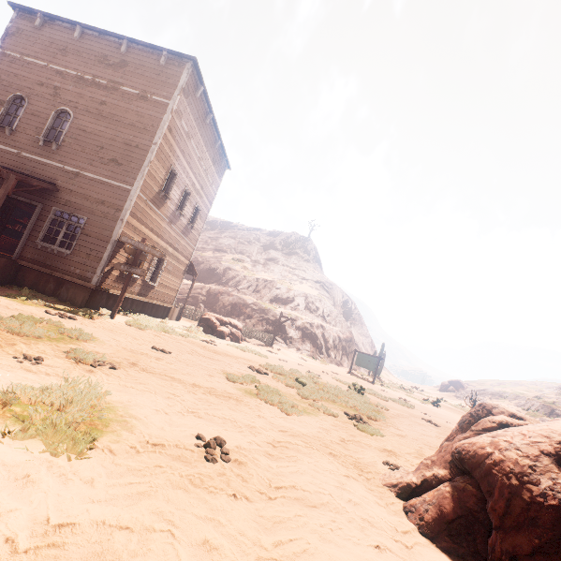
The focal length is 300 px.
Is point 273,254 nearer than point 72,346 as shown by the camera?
No

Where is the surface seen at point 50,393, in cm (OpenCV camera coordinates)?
(-267, 132, 350)

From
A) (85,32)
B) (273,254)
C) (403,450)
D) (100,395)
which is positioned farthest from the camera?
(273,254)

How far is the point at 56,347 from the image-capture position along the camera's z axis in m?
5.70

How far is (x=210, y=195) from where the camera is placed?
64.1 ft

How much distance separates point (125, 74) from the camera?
1290 cm

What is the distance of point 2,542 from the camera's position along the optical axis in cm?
166

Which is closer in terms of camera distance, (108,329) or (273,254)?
(108,329)

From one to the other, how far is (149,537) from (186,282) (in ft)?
109

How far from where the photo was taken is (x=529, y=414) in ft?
87.3

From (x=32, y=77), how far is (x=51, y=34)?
2.18m

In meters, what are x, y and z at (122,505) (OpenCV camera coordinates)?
(-1.19, 1.70, 2.24)

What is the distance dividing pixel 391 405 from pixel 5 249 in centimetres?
2042

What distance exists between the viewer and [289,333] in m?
28.1

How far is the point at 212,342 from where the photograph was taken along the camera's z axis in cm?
1440

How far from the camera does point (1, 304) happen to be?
759 cm

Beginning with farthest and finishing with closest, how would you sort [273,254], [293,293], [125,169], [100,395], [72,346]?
1. [273,254]
2. [293,293]
3. [125,169]
4. [72,346]
5. [100,395]

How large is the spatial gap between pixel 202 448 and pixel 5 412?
2.00 m

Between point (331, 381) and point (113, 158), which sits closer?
point (113, 158)

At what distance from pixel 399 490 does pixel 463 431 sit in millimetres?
1541

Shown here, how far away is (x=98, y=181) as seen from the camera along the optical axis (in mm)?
12053

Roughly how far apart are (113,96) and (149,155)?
10.1 ft

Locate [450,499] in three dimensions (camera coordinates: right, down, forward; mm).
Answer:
(1917, 2467, 3266)
